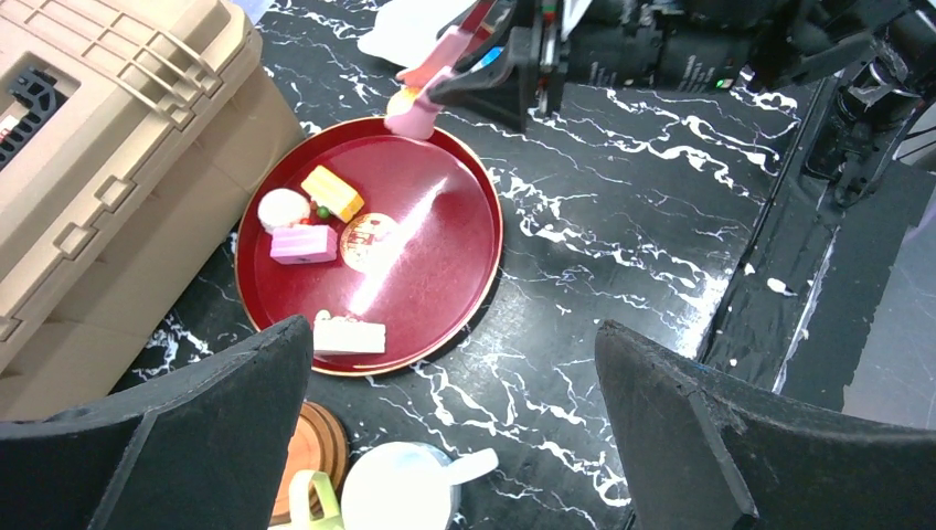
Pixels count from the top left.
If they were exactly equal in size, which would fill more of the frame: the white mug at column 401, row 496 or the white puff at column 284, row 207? the white mug
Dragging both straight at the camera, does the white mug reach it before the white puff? yes
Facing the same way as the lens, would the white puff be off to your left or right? left
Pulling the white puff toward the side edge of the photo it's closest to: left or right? left
